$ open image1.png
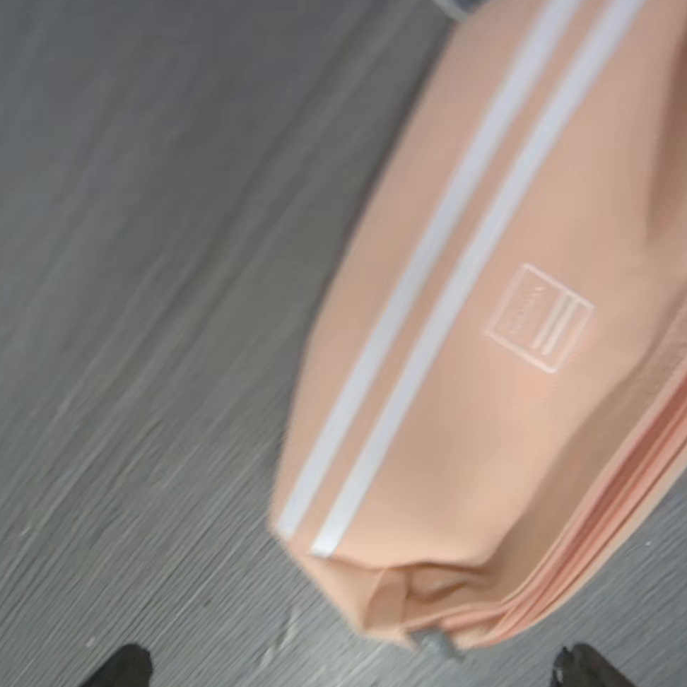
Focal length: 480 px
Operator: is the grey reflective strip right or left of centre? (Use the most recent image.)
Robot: right
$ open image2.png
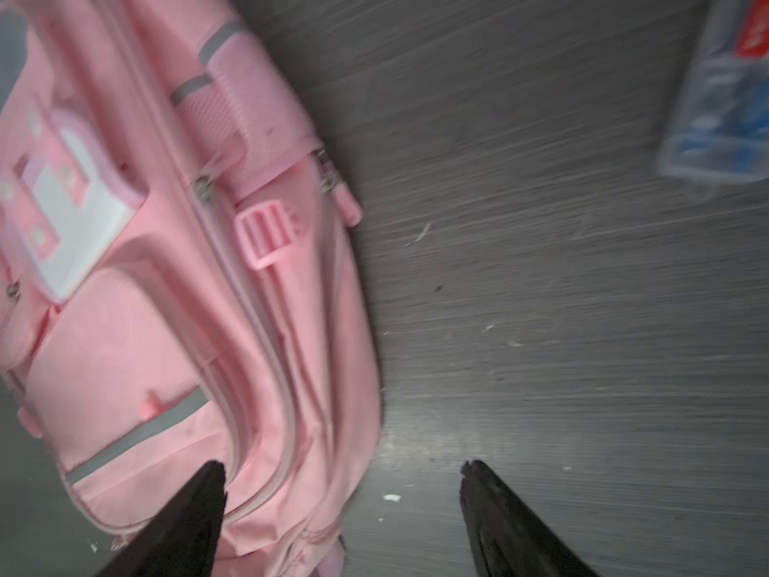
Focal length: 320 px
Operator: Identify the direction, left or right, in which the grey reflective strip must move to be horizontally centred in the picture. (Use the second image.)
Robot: right
